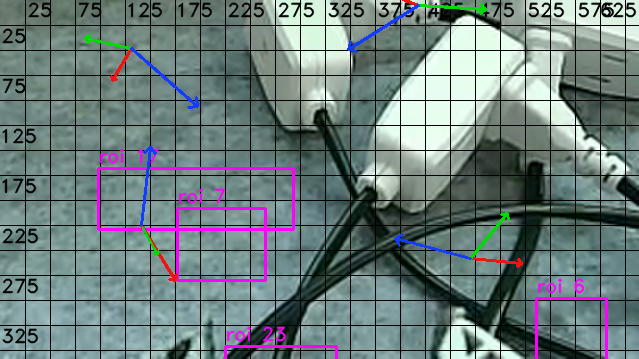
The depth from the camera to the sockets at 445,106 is 281 mm.
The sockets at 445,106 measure 27 mm across.
